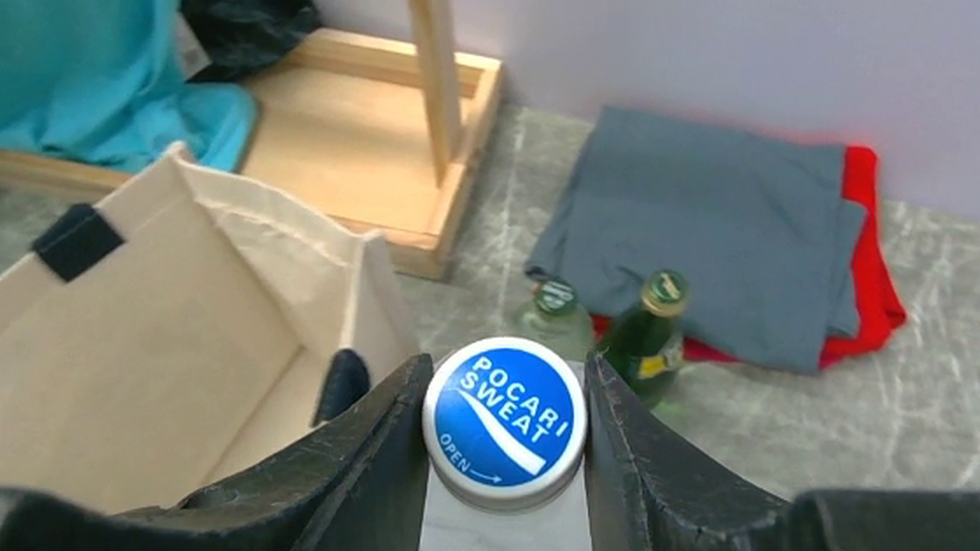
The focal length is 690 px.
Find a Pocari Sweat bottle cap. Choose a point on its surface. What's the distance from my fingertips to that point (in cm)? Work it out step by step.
Where the fingertips would meet: at (506, 374), depth ≈ 14.9 cm
Pocari Sweat bottle cap: at (504, 418), depth ≈ 12.2 cm
Ahead = object depth - fingertip depth = 12.2 - 14.9 = -2.7 cm
Right of the fingertips ≈ 0.1 cm
Down from the fingertips ≈ 0.5 cm
Straight-line distance = √(ahead² + right² + down²) = √((-2.7)² + 0.1² + 0.5²) = 2.7 cm
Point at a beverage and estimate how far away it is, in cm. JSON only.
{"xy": [644, 343], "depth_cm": 47.2}
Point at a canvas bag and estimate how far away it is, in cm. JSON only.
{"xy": [123, 387], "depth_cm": 44.7}
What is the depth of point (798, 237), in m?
0.620
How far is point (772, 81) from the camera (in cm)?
62.9
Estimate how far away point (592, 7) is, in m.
0.619
